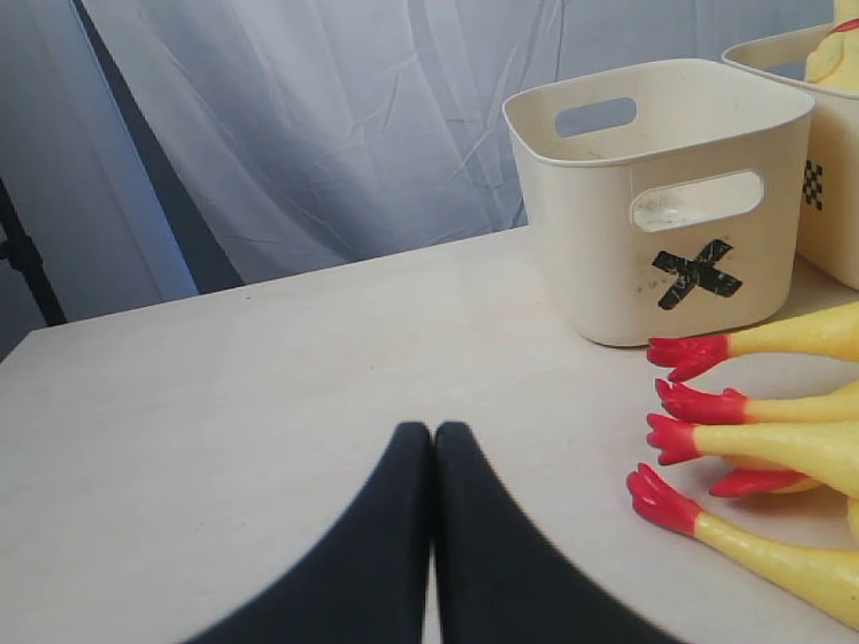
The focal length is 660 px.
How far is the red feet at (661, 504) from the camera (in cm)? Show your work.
Real size ~ 2.0 cm
Endpoints: (649, 520), (673, 489)
Size in the image = sqrt((673 - 649)**2 + (520 - 489)**2) = 39 px
Distance = focal length * real size / size in the image = 660 * 2.0 / 39 = 33.8 cm
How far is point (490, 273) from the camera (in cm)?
61.9
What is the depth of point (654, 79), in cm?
59.5
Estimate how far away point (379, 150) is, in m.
0.823
